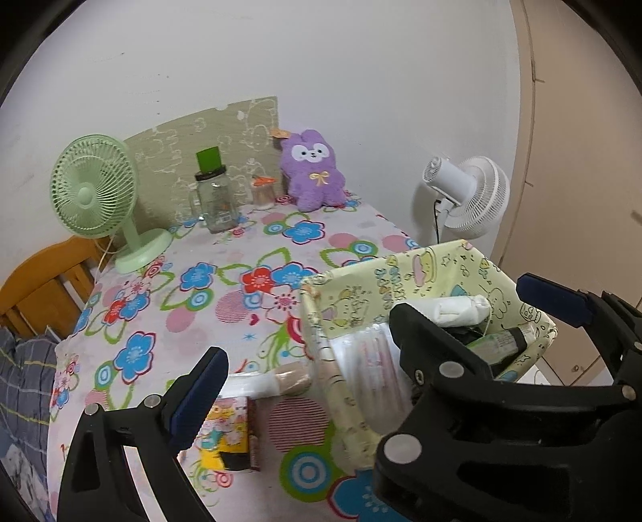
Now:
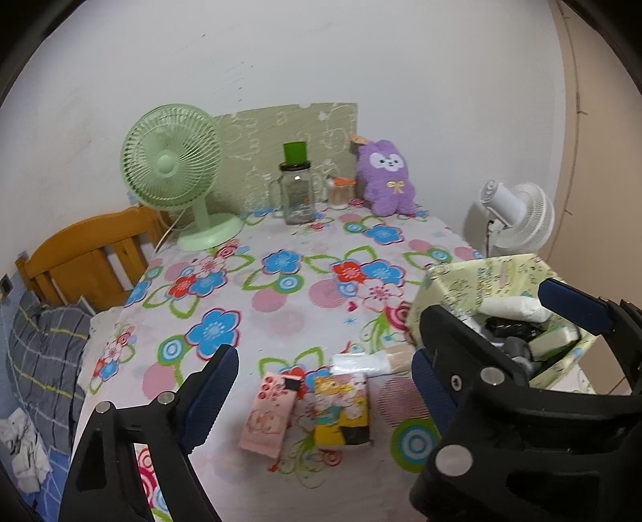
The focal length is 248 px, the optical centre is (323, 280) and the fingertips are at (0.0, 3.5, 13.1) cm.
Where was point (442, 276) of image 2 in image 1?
[318, 287]
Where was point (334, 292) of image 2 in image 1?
[239, 305]
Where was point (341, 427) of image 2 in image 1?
[220, 453]
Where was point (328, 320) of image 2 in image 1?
[229, 337]
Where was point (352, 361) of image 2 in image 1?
[241, 383]
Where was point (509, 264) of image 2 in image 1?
[425, 257]
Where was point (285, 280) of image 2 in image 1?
[197, 297]
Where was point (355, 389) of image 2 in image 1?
[236, 414]
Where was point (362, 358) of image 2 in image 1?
[252, 379]
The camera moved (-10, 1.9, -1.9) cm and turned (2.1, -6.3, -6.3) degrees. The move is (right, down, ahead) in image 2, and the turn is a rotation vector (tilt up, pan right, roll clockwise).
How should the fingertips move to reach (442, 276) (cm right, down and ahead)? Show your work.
Match in image 1: (318, 287)
Lens distortion: too large to triangulate
Depth: about 23.1 cm
Right of the camera: about 12.0 cm
Down from the camera: about -0.4 cm
Offset = (right, down, depth) - fingertips = (12.0, -0.4, 23.1) - (0.0, 3.5, 13.1) = (12.0, -3.9, 10.0) cm
If I closed now, would that point be between the fingertips? no
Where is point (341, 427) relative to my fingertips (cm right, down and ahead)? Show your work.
Match in image 1: (220, 453)
Lens distortion: too large to triangulate
Depth: about 18.2 cm
Right of the camera: about 1.5 cm
Down from the camera: about 12.4 cm
Offset = (right, down, depth) - fingertips = (1.5, 12.4, 18.2) - (0.0, 3.5, 13.1) = (1.5, 8.9, 5.1) cm
If I closed now, would that point be between the fingertips? no
